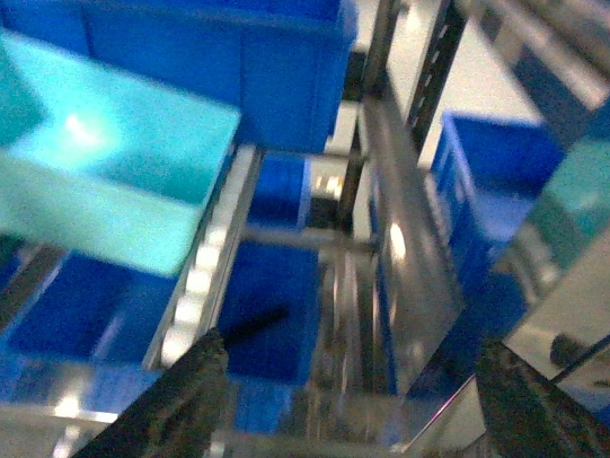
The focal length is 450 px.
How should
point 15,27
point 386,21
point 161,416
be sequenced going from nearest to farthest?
1. point 161,416
2. point 15,27
3. point 386,21

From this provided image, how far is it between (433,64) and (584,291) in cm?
74.5

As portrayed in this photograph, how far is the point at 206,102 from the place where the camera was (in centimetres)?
57.7

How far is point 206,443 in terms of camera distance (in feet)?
0.292

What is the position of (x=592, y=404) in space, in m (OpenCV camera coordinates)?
(0.194, 0.119, 0.301)

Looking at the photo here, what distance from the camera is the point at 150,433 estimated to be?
0.222ft

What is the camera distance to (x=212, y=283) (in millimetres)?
414

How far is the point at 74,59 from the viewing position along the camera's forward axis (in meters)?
0.558

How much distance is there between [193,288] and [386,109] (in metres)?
0.490

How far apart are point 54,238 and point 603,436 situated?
47.0 cm

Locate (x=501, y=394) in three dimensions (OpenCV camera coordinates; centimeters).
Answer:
(3.8, 3.2, 8.6)

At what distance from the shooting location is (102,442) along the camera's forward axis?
67mm

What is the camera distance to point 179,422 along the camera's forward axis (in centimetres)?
7.3

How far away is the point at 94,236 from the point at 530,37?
0.477m

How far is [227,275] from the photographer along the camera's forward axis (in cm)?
44.3

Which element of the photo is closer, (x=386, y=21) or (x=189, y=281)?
(x=189, y=281)

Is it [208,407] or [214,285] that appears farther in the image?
[214,285]

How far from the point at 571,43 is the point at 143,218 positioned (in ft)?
1.481

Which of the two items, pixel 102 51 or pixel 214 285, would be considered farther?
pixel 102 51

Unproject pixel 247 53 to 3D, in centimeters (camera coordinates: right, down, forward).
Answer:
(-6.9, -21.3, 55.7)

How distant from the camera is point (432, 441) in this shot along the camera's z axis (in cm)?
29.7

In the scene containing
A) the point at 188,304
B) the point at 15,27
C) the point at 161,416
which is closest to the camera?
the point at 161,416

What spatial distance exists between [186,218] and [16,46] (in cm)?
35.1
